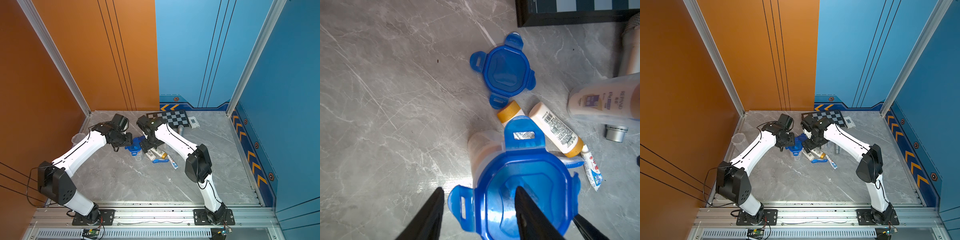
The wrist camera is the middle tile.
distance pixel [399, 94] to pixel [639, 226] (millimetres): 597
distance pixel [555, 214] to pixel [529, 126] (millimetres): 72
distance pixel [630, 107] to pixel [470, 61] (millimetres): 232
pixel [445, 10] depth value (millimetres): 223
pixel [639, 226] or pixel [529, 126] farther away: pixel [639, 226]
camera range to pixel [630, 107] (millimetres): 170
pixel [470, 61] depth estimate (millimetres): 232
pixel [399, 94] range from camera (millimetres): 222
